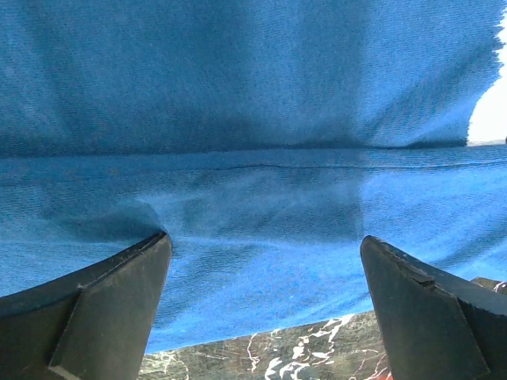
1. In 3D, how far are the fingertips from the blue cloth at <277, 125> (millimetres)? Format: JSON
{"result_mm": 53}
